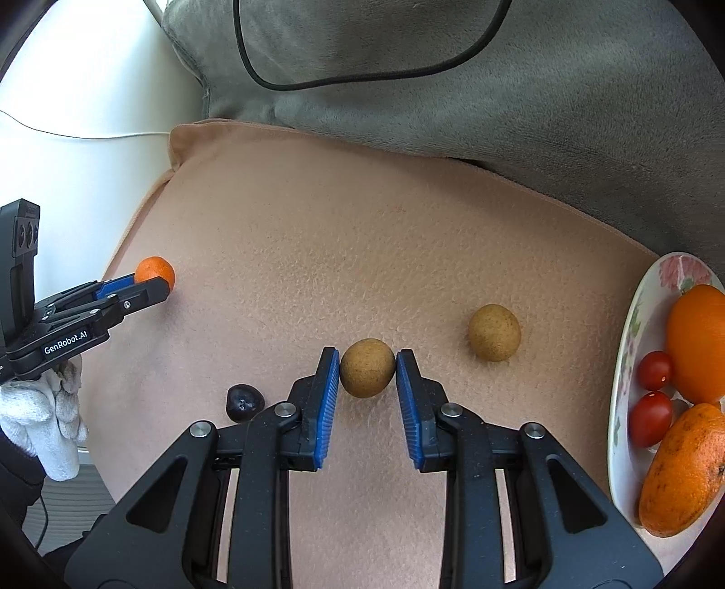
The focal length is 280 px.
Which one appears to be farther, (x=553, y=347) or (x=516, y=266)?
(x=516, y=266)

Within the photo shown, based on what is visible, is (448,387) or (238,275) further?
(238,275)

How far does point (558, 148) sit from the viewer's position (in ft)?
0.315

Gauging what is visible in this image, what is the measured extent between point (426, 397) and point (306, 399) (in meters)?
0.040

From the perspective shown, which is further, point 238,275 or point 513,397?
point 238,275

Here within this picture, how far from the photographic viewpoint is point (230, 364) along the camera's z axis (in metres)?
0.167

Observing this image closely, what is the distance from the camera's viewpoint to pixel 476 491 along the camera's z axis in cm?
4.5

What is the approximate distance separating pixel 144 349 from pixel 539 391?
298 mm

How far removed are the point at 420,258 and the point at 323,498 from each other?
153 mm

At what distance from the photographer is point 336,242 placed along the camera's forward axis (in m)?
0.179

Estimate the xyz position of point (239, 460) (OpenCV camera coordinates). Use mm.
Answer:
(-35, 49, 61)

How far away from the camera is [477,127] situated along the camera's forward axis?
12.0cm

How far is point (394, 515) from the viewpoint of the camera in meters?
0.112

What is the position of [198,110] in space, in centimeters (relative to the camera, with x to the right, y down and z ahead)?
(-21.2, -22.4, 25.7)

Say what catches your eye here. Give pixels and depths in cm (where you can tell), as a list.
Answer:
- grey cushion [499, 91]: 9.8 cm
- flowered plate [628, 326]
- dark purple fruit [245, 403]: 13.9 cm
- small brown round fruit [367, 368]: 10.9 cm
- black cable [254, 77]

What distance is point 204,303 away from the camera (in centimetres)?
19.0

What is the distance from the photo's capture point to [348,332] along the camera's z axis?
157 millimetres

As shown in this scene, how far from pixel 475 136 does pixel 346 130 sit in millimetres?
108
